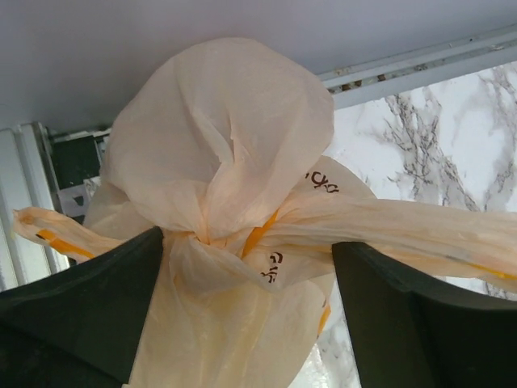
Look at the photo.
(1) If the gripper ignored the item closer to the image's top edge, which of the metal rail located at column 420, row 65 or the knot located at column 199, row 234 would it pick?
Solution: The knot
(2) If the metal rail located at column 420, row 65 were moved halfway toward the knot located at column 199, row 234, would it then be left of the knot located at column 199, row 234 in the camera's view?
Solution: No
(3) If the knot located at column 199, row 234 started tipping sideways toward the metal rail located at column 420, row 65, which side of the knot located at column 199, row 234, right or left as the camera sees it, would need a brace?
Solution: Right
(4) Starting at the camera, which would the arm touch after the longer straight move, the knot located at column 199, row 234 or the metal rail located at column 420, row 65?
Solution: The metal rail
